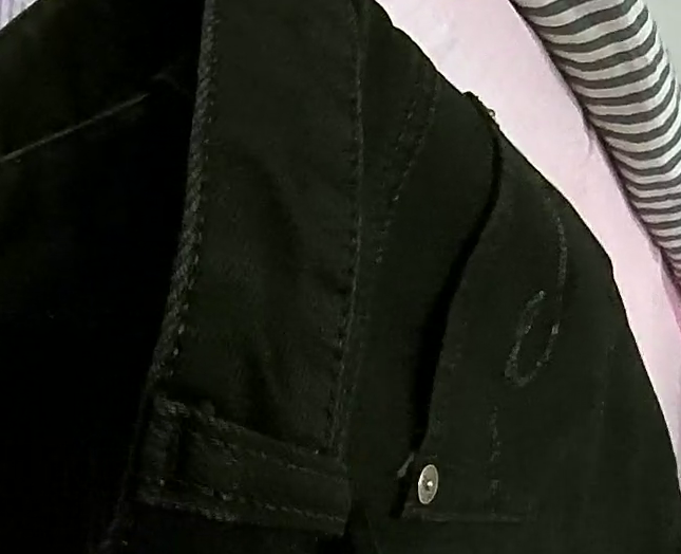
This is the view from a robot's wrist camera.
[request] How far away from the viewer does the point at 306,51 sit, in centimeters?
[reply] About 10.5 cm.
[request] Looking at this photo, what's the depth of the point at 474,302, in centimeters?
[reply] About 15.8 cm.
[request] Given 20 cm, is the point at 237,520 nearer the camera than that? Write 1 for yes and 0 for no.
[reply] 1
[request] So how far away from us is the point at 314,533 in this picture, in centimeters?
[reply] About 9.0 cm.
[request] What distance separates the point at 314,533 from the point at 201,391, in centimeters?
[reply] About 2.9 cm.
